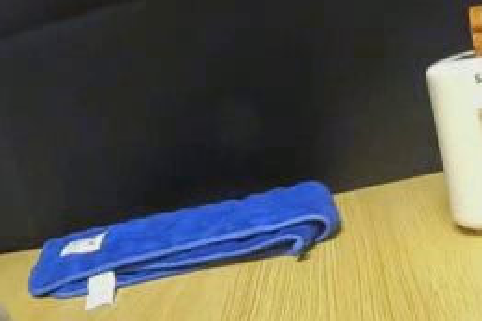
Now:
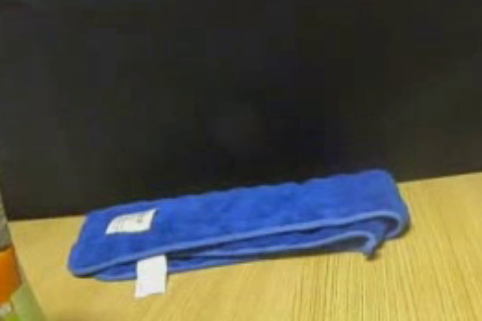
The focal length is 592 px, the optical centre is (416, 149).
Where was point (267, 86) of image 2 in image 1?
[202, 110]
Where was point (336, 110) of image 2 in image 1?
[268, 128]
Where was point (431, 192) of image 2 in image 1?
[365, 198]
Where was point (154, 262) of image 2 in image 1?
[103, 278]
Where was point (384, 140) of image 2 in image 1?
[322, 156]
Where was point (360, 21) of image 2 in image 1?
[282, 41]
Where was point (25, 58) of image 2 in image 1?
out of view
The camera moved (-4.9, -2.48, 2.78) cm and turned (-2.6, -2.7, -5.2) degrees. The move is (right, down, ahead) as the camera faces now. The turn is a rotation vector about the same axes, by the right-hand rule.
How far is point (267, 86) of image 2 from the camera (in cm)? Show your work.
Match in image 1: (202, 110)
Lens distortion: too large to triangulate
Depth by eye ≈ 67.9 cm
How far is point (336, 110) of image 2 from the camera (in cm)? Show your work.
Match in image 1: (268, 128)
Lens distortion: too large to triangulate
Depth by eye ≈ 69.2 cm
